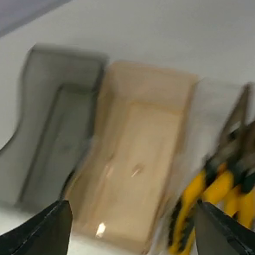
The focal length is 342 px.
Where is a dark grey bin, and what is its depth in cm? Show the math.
Location: (43, 137)
Endpoints: (17, 209), (76, 51)
Size in the image = sqrt((76 - 17)^2 + (209 - 51)^2) = 169 px
Physical size: about 17.1 cm
Depth = focal length * physical size / size in the image = 342 * 17.1 / 169 = 34.6 cm
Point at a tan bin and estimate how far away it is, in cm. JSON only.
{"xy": [138, 140], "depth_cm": 35.5}
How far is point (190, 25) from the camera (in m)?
0.384
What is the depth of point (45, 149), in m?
0.369
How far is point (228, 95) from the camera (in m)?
0.349
